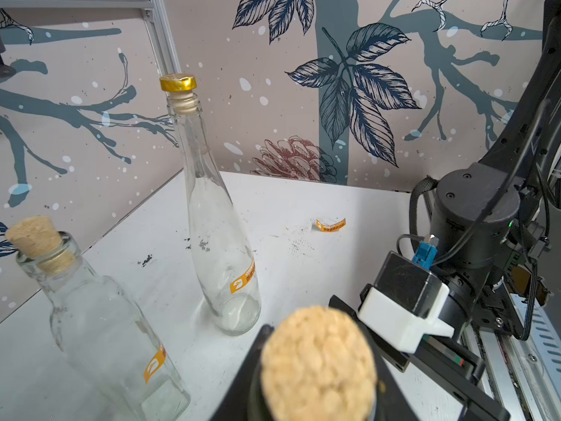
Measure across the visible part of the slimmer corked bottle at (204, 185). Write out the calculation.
Physical size: about 33.4 cm
Edge pixels: (176, 73), (241, 333)
Apparent size = sqrt((241 - 176)^2 + (333 - 73)^2) = 268 px
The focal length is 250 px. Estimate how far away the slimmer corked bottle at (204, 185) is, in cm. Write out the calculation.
Distance = focal length * physical size / apparent size = 250 * 33.4 / 268 = 31.2 cm
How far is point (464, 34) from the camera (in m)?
0.519
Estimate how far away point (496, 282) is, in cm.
43.0
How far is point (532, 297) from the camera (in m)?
0.368
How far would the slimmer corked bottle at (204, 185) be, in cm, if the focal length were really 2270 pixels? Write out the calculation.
Distance = focal length * physical size / apparent size = 2270 * 33.4 / 268 = 282.9 cm
